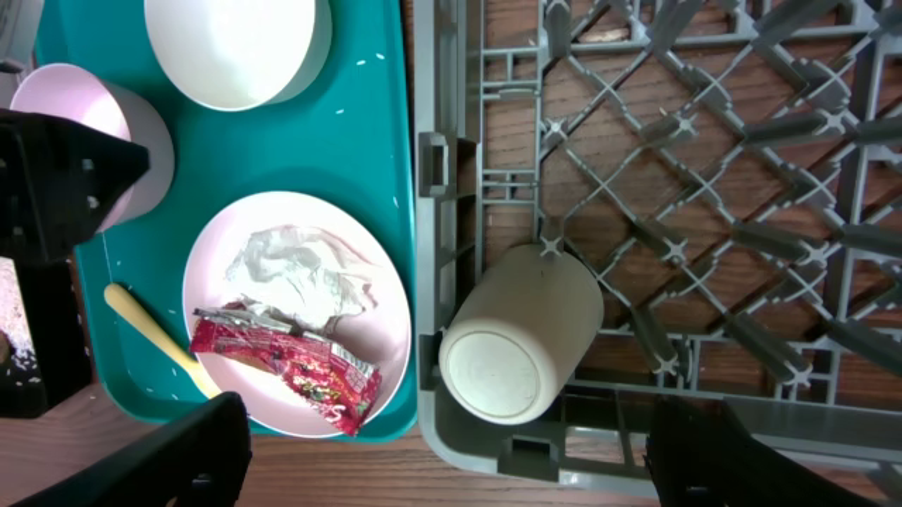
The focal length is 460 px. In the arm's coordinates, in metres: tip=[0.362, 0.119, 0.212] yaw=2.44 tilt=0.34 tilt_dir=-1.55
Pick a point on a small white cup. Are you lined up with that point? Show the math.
Small white cup: pixel (527, 321)
Spot straight below the gripper: (515, 266)
Error right in the image ≈ 0.010 m
Error up in the image ≈ -0.015 m
Image right, in the arm's axes = (cos(yaw), sin(yaw)) = (cos(2.44), sin(2.44)) = (-0.764, 0.645)
Image up, in the arm's axes = (-sin(yaw), cos(yaw)) = (-0.645, -0.764)
Move = error right × image right + error up × image up = 0.010 × (-0.764, 0.645) + (-0.015) × (-0.645, -0.764) = (0.002, 0.018) m
New position = tip + move = (0.362, 0.119) + (0.002, 0.018) = (0.364, 0.137) m
Distance to move = √(0.002² + 0.018²) = 0.018 m
Lined up (within 0.02 m)? 0.018 < 0.02, so yes
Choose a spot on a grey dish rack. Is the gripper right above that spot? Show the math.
Grey dish rack: pixel (822, 431)
Spot straight below the gripper: (515, 266)
Error right in the image ≈ 0.161 m
Error up in the image ≈ -0.080 m
Image right, in the arm's axes = (cos(yaw), sin(yaw)) = (cos(2.44), sin(2.44)) = (-0.764, 0.645)
Image up, in the arm's axes = (-sin(yaw), cos(yaw)) = (-0.645, -0.764)
Move = error right × image right + error up × image up = 0.161 × (-0.764, 0.645) + (-0.080) × (-0.645, -0.764) = (-0.071, 0.165) m
New position = tip + move = (0.362, 0.119) + (-0.071, 0.165) = (0.291, 0.284) m
Distance to move = √((-0.071)² + 0.165²) = 0.180 m
Lined up (within 0.02 m)? 0.180 ≥ 0.02, so no
